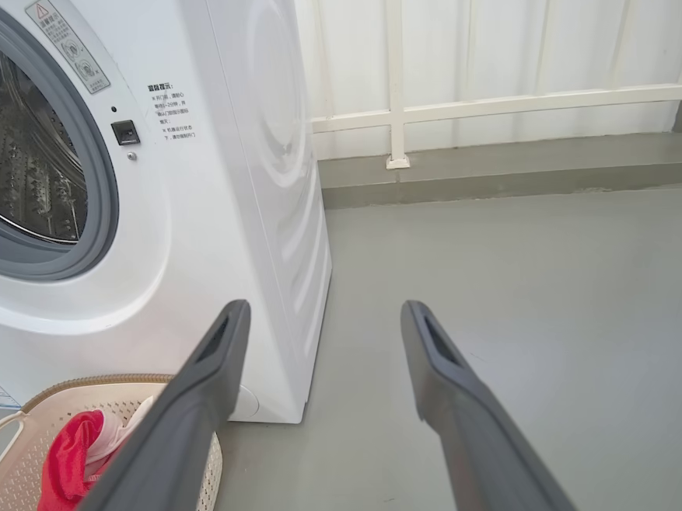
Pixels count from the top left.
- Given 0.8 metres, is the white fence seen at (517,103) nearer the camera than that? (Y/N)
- N
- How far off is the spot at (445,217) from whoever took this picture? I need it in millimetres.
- 1174 millimetres or so.
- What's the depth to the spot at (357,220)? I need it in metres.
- Approximately 1.216 metres.
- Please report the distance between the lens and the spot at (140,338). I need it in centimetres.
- Approximately 50.6 centimetres.
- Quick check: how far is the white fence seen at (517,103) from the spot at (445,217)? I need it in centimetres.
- roughly 43.1 centimetres
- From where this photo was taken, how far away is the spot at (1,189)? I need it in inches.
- That's 25.8 inches.
